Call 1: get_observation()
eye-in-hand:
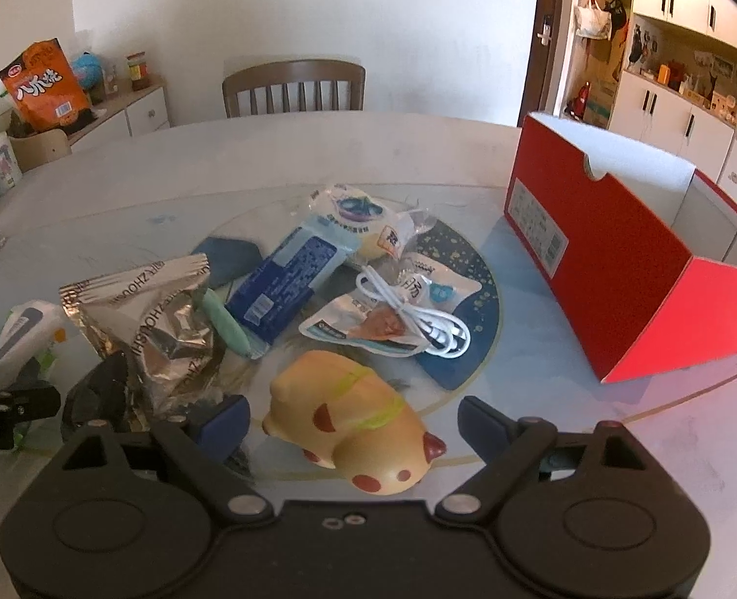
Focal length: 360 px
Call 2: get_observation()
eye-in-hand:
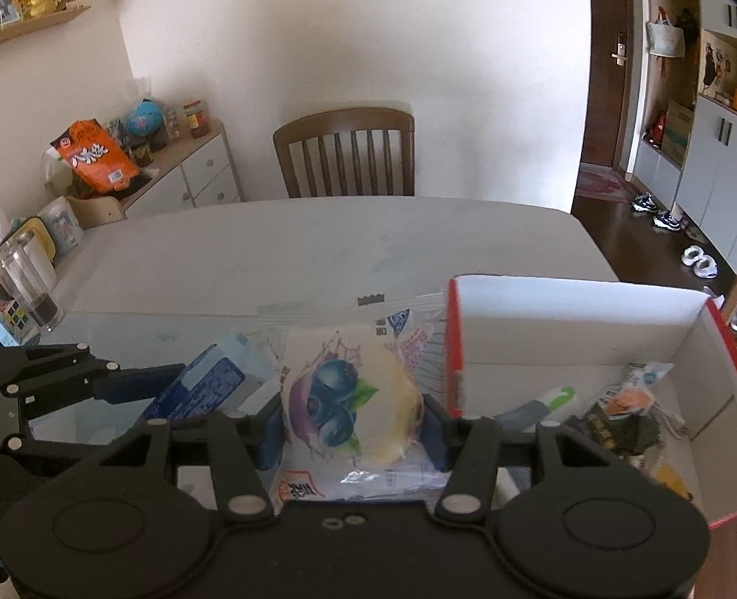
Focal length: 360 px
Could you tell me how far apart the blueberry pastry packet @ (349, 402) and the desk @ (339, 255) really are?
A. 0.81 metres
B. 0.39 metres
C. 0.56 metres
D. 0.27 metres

B

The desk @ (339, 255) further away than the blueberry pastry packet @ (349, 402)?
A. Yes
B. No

A

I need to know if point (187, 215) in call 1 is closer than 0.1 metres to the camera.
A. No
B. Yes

A

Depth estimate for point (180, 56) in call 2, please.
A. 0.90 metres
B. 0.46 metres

A

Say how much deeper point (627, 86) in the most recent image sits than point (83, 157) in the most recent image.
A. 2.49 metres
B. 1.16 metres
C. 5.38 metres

B

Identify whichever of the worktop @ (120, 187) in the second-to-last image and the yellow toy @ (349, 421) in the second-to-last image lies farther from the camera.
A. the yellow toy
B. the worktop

B

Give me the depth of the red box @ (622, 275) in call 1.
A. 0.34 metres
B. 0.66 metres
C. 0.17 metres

C

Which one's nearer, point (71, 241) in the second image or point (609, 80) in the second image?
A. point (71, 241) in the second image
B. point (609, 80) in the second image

A

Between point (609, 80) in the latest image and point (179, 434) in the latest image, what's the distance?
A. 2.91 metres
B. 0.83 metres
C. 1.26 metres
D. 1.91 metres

A

